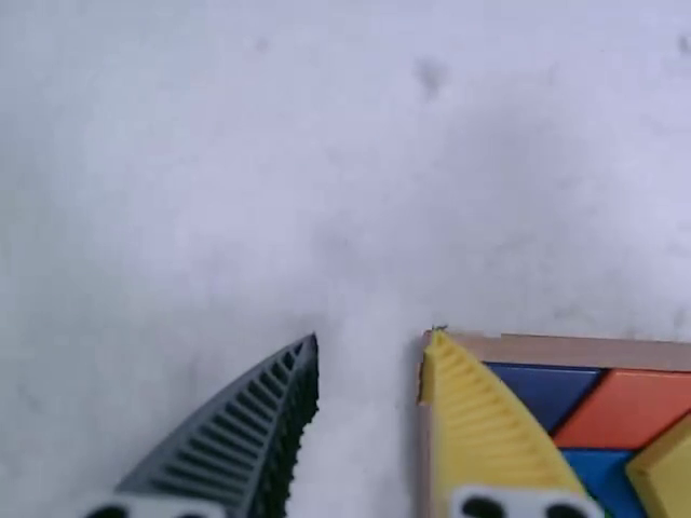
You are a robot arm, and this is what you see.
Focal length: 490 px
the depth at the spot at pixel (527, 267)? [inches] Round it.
6 inches.

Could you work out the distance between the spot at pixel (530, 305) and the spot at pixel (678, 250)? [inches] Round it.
2 inches.

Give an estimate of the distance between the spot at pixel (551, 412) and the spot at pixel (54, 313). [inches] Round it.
6 inches.

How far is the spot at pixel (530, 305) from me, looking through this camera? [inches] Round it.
6 inches.

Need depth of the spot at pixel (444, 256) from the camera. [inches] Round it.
6 inches.

